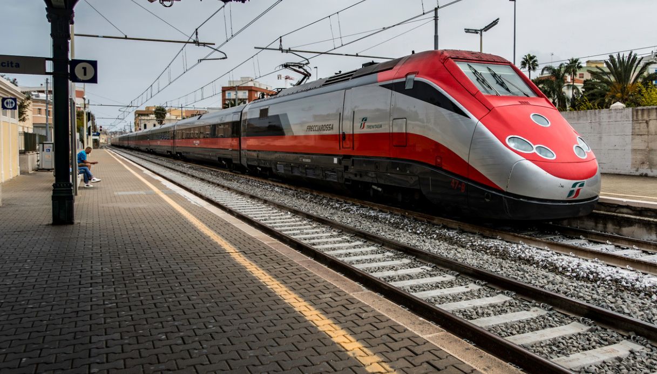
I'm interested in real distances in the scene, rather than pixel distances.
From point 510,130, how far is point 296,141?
7.91 meters

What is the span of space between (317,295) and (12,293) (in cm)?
300

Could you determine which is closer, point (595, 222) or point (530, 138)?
point (530, 138)

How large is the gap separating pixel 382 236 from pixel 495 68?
396cm

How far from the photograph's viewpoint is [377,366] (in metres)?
3.43

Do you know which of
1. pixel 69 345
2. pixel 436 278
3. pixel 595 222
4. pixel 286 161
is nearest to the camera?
pixel 69 345

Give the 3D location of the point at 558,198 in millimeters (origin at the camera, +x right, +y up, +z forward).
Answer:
(3394, -163, 7426)

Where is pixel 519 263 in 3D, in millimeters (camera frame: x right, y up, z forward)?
(2493, -1006, 6582)

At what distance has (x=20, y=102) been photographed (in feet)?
77.2

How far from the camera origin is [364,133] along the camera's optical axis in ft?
36.0

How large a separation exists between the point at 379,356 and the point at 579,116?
17.0 meters

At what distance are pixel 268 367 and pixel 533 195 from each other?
17.5 ft

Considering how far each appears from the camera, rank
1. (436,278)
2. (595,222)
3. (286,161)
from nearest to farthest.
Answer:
(436,278) → (595,222) → (286,161)

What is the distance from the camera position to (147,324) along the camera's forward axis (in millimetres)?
4152

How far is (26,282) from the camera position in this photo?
533 cm

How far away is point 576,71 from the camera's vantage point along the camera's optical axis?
65625mm

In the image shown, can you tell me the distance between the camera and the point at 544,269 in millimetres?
6254

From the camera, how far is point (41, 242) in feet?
24.4

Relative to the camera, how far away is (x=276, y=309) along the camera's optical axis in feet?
14.9

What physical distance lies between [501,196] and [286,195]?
789cm

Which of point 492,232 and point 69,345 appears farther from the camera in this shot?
point 492,232

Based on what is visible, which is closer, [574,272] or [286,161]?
[574,272]

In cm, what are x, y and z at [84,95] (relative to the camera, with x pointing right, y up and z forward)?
(-1725, 651, 3556)
